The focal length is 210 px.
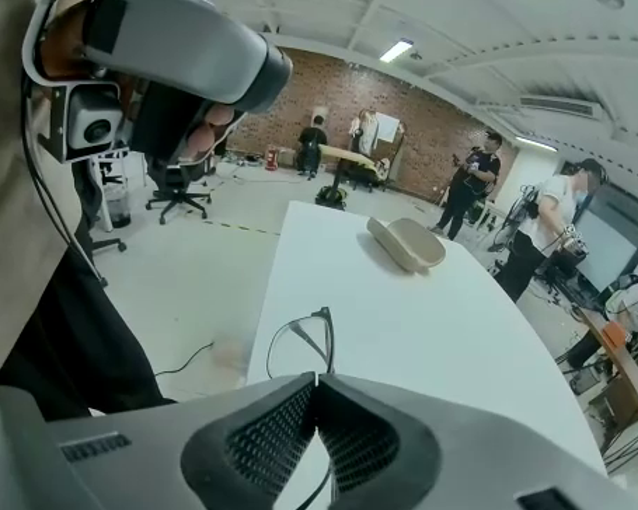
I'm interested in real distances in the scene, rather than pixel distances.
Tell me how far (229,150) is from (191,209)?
286.0cm

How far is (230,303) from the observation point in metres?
1.161

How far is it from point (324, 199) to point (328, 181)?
1273 millimetres

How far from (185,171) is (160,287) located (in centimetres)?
95.9

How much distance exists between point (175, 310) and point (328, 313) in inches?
43.90

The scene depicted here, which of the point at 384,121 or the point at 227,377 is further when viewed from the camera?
the point at 384,121

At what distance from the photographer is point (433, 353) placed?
257 millimetres

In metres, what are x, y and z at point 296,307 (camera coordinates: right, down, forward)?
(-0.029, 0.068, 0.270)

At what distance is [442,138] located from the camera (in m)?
4.046

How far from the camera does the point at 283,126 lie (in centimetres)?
401.2

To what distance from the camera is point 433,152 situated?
4.197 metres

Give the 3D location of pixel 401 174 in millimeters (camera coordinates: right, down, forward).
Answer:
(1820, -1796, 4450)

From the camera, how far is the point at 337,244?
0.437 m

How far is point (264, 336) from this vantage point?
0.222 m

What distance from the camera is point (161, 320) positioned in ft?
3.094

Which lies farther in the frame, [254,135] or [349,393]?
[254,135]

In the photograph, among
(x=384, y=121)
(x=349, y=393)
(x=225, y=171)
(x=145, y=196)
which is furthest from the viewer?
(x=384, y=121)

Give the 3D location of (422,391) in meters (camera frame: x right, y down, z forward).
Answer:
(0.122, 0.156, 0.205)

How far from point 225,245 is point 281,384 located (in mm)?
1685

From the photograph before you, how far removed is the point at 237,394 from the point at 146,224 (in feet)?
7.083

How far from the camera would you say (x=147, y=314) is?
3.081 ft

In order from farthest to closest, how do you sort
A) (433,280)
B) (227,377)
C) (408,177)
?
1. (408,177)
2. (227,377)
3. (433,280)
